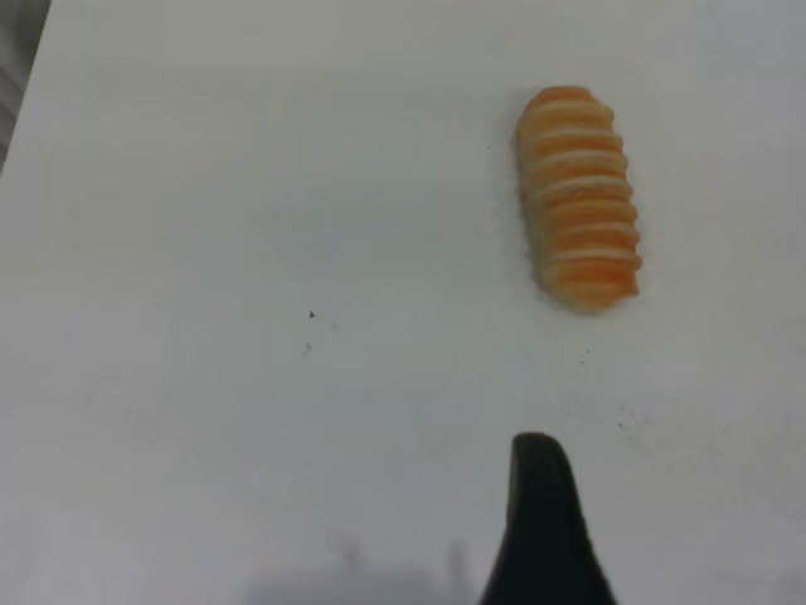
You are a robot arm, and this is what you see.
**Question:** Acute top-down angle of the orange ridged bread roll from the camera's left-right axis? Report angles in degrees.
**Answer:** ~85°

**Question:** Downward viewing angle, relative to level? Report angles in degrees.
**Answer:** ~70°

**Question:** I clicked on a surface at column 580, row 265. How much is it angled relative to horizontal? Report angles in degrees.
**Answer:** ~20°

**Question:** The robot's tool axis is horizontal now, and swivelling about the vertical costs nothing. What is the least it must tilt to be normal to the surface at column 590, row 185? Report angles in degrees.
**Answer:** ~85°

